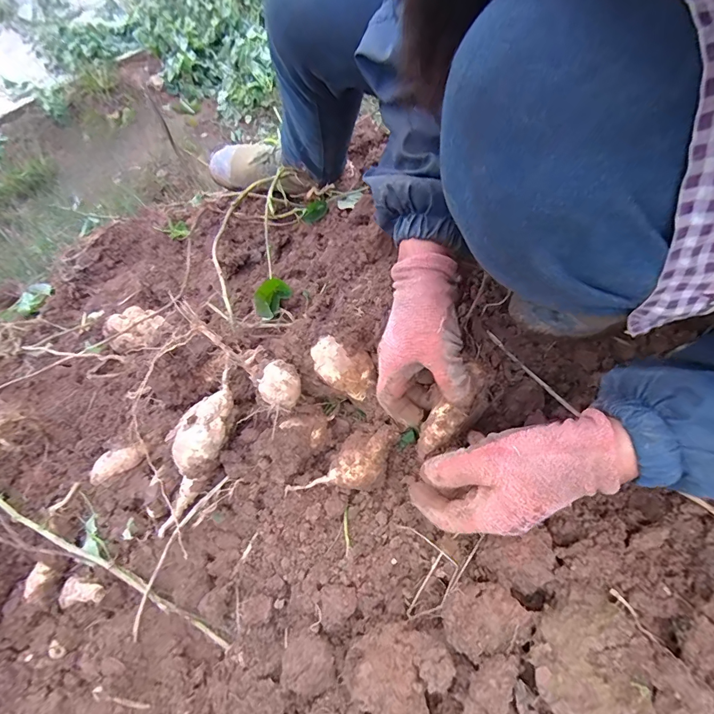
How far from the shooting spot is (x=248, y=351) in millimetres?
471

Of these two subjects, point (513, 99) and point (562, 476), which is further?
point (562, 476)

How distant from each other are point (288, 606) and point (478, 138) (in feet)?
1.31

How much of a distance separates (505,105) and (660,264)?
0.272ft

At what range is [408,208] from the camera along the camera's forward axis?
0.33m

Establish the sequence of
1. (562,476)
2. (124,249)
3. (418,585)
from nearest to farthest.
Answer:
(562,476) < (418,585) < (124,249)

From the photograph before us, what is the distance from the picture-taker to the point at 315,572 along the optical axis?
366mm

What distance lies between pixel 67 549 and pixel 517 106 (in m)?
0.53

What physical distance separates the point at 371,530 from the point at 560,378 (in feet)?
0.79

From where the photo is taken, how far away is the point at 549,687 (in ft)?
0.84

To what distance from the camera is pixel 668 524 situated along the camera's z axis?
0.31 meters

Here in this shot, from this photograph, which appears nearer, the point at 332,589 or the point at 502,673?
the point at 502,673

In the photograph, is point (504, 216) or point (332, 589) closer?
point (504, 216)

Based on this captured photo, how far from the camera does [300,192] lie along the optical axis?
77.4 cm

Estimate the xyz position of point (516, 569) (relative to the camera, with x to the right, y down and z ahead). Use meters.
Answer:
(0.118, 0.157, 0.302)

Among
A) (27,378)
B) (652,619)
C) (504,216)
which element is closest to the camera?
(504,216)

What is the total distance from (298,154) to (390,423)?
0.47m

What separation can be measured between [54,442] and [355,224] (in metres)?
0.52

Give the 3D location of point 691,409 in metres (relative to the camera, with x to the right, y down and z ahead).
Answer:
(0.188, 0.030, 0.230)

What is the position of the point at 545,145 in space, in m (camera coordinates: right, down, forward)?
(0.065, -0.073, 0.140)

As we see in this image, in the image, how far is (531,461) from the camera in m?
0.26

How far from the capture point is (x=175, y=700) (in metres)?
0.39

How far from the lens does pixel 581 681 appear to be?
0.25m
